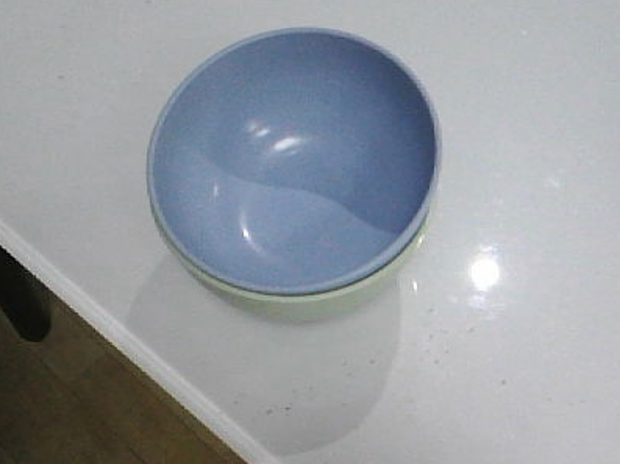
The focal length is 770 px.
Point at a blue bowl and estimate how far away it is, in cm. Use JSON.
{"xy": [295, 146], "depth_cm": 41.0}
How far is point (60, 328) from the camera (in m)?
1.309
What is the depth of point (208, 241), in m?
0.379
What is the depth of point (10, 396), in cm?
125.6
